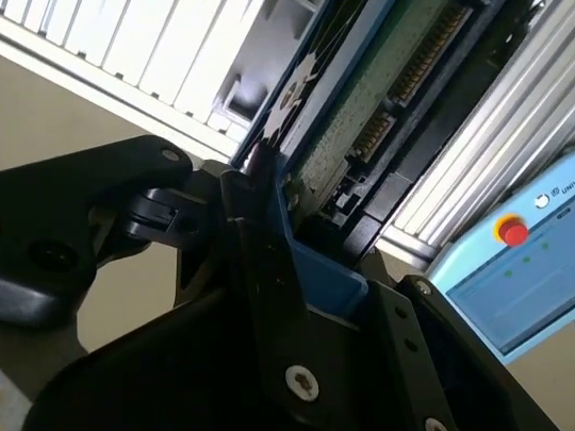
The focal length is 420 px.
[request] Tell me how far into the scene the spot at pixel (259,355) sits, measured from the camera. (in centimeters) Round it. Return JSON.
[reply] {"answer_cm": 6}
[request] Tell me how far into the scene the spot at pixel (522,333) sits, measured from the camera. (in centimeters) Round it. Return JSON.
[reply] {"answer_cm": 58}
[request] Tell me how far into the scene the spot at pixel (561,280) sits, measured from the camera. (in centimeters) Round it. Return JSON.
[reply] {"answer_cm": 56}
[request] Tell me how far into the scene the spot at pixel (361,292) sits, measured from the camera. (in centimeters) Round it. Return JSON.
[reply] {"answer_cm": 11}
[request] Tell me how far into the scene the spot at pixel (394,376) sits, measured from the camera. (in centimeters) Round it. Return JSON.
[reply] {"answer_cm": 8}
[request] Tell me how far into the scene the spot at pixel (366,51) sits, measured from the camera. (in centimeters) Round it. Return JSON.
[reply] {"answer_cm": 12}
[request] what depth is the spot at pixel (30,22) at
(in centimeters) Round it. Return JSON.
[reply] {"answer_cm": 40}
[request] Can you measure the spot at pixel (522,333) to the spot at pixel (394,376), in centimeters? Round it. Return JSON.
[reply] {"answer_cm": 61}
